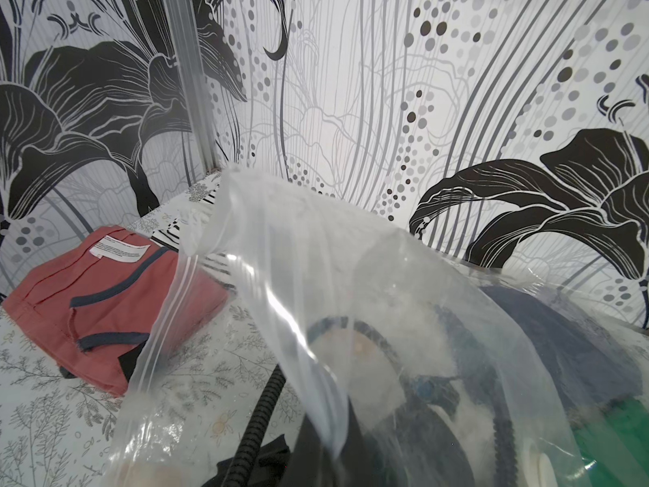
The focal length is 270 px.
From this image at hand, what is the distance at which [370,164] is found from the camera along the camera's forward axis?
543mm

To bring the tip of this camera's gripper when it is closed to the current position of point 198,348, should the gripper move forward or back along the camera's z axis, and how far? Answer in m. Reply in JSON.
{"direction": "forward", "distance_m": 0.272}

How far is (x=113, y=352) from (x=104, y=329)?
0.034 meters

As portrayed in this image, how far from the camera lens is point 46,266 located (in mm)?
412

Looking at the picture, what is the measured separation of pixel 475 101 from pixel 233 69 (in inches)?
18.03

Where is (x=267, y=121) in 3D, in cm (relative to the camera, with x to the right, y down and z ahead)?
(-12.2, -24.5, 59.1)

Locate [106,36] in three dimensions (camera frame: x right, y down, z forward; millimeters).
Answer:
(-349, -308, 441)

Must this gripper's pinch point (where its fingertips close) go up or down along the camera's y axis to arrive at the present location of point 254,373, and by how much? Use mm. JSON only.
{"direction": "down", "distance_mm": 105}

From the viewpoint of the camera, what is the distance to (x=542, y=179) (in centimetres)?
43.1

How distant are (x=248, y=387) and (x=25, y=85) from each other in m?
0.485

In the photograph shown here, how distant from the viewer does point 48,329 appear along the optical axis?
0.345 metres

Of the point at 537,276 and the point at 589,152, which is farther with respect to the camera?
the point at 537,276

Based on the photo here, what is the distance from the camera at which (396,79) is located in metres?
0.449

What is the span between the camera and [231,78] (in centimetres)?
57.1

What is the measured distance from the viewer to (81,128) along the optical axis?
452mm

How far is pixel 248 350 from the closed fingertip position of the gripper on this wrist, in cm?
30.7

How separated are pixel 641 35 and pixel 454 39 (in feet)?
0.669

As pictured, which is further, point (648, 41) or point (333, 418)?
point (648, 41)

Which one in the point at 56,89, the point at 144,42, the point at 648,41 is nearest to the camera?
the point at 648,41

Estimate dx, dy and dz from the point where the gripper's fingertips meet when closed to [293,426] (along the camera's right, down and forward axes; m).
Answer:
(-0.037, 0.145, 0.218)

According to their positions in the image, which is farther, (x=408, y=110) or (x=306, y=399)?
(x=408, y=110)

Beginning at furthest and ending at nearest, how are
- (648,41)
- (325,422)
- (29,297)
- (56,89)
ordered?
(56,89) → (29,297) → (648,41) → (325,422)

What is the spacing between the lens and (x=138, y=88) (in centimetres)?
51.2

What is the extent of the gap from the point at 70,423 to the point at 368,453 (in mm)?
393

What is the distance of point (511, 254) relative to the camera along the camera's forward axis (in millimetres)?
513

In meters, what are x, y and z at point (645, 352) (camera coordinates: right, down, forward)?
(0.506, 0.160, 0.421)

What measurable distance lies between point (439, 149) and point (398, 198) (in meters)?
0.116
